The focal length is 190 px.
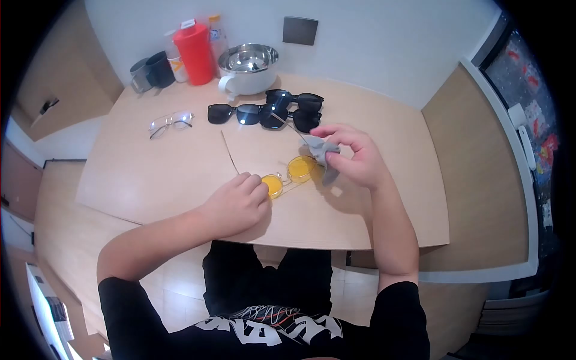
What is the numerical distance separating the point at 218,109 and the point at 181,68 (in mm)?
203

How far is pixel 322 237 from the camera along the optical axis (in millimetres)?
358

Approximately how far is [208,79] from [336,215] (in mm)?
514

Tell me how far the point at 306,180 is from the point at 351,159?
14.3 centimetres

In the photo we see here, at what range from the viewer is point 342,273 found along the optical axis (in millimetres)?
1078

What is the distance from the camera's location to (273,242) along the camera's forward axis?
35.6 cm

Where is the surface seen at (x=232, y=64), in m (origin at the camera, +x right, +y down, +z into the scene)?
(-0.133, -0.339, 0.394)

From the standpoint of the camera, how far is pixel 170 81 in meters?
0.438

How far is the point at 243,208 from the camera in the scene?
0.266m

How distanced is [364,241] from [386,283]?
10.6 cm

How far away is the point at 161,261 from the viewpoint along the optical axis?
241 millimetres

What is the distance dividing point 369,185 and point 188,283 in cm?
124.0

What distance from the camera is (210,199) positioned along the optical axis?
10.65 inches

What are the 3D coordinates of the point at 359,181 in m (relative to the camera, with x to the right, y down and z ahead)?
(0.116, -0.015, 0.262)

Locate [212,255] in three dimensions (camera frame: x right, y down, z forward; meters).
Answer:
(-0.243, 0.219, 0.577)

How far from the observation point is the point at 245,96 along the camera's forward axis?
44.1cm

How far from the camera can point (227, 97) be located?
41.7 centimetres
